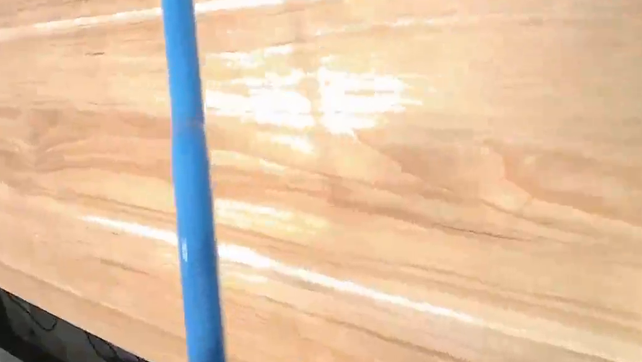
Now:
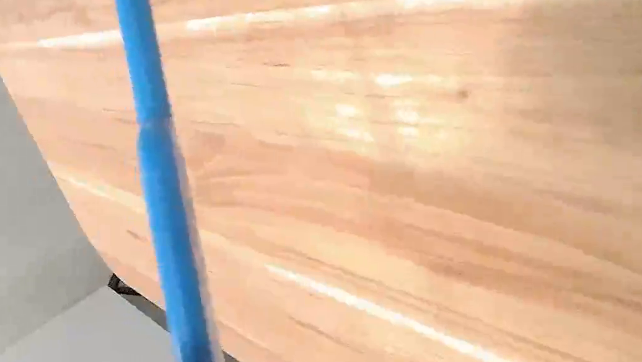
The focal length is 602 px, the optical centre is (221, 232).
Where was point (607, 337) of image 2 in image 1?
[281, 216]
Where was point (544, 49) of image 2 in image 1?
[231, 35]
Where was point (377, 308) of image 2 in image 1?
[160, 233]
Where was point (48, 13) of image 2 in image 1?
out of view
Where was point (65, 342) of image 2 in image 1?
out of view
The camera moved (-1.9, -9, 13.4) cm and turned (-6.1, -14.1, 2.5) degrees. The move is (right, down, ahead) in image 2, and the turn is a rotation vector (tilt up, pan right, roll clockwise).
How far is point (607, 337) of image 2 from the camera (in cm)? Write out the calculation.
In image 1: (281, 216)
Lens distortion: too large to triangulate
Depth ~ 21.2 cm
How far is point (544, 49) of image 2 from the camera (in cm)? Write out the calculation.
In image 1: (231, 35)
Lens distortion: too large to triangulate
Depth ~ 17.6 cm
